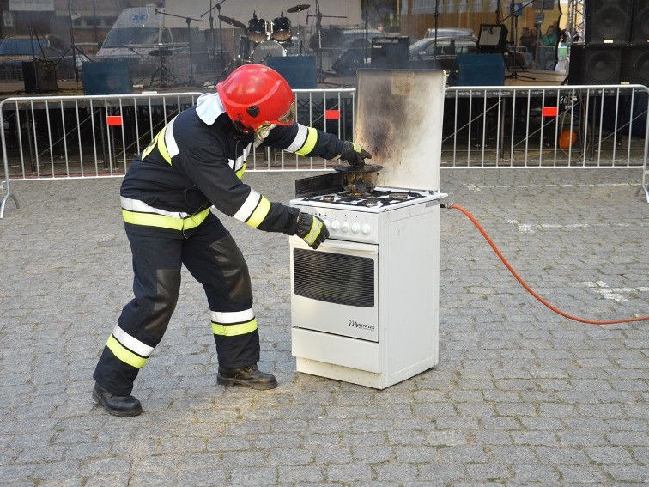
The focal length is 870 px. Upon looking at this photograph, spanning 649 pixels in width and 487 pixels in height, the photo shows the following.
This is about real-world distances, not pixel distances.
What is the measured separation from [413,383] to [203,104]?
1.90 metres

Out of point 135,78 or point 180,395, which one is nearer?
point 180,395

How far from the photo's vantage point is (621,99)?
14073mm

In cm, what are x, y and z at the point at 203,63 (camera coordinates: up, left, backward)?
(356, 238, -1708)

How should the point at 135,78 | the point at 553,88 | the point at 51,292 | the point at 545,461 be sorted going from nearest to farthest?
the point at 545,461
the point at 51,292
the point at 553,88
the point at 135,78

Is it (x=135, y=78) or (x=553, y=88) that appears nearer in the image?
(x=553, y=88)

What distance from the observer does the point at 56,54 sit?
16964 millimetres

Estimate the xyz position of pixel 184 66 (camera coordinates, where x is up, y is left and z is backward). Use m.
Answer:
(3.46, 2.75, -16.92)

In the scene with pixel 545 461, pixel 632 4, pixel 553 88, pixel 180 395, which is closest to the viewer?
pixel 545 461

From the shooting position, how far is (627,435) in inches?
161

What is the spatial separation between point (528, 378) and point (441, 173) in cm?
719

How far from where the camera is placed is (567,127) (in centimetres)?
1403

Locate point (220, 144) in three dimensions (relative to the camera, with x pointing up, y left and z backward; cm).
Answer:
(48, 51, -423)

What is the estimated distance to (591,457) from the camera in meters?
3.87

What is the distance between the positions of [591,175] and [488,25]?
6.22m

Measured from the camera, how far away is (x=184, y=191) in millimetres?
4343

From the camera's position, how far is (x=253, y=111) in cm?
414

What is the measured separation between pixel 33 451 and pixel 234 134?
1798 mm

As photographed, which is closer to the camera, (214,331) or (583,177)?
(214,331)

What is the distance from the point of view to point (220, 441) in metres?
4.13

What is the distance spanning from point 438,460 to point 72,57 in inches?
591

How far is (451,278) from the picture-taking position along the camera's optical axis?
6.85 metres

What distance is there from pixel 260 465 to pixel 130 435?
74 centimetres
